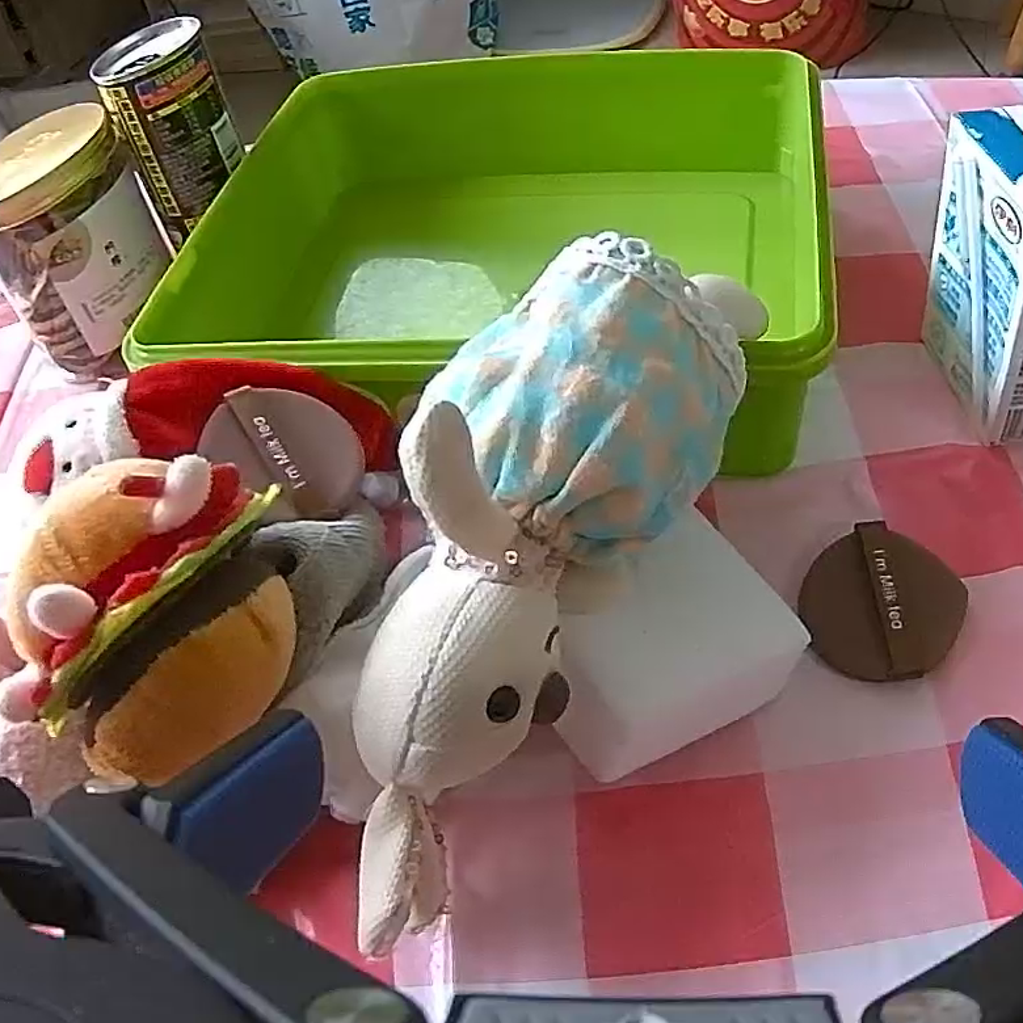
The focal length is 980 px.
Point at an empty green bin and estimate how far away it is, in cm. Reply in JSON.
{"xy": [530, 179], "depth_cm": 46.2}
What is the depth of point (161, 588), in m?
0.195
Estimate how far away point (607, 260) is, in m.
0.237
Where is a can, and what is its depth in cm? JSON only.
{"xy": [169, 113], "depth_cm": 35.8}
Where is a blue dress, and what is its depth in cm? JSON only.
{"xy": [556, 441], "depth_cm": 21.3}
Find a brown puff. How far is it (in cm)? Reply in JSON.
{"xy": [884, 605], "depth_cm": 29.2}
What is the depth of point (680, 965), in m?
0.237
